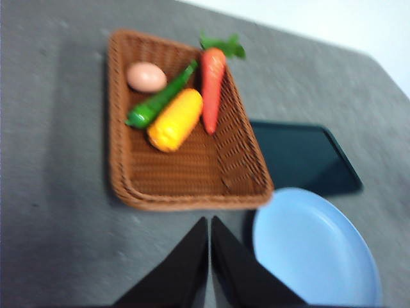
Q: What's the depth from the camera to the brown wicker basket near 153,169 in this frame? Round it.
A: roughly 38 centimetres
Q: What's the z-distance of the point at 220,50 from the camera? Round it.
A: roughly 48 centimetres
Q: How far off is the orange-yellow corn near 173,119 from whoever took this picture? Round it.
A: roughly 38 centimetres
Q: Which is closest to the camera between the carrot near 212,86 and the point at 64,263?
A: the point at 64,263
